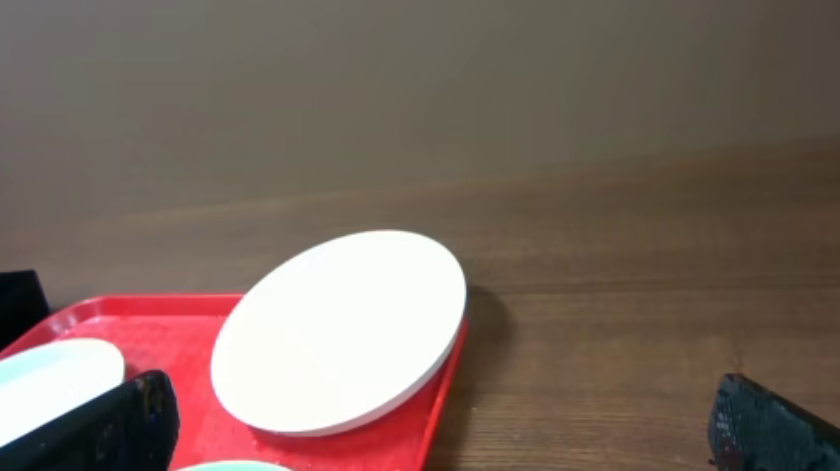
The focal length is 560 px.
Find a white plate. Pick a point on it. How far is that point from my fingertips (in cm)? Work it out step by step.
Where the fingertips would meet: at (443, 399), depth ≈ 9.5 cm
White plate: at (336, 336), depth ≈ 41.2 cm
Forward = object depth - fingertip depth = 41.2 - 9.5 = 31.7 cm
Right of the fingertips ≈ -7.9 cm
Down from the fingertips ≈ 7.0 cm
Distance = sqrt(forward^2 + right^2 + down^2) = sqrt(31.7^2 + (-7.9)^2 + 7.0^2) = 33.4 cm
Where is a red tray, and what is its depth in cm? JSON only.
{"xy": [364, 463], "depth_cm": 30.9}
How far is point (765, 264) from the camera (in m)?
0.394
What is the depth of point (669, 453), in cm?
27.9
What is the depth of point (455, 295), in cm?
37.5
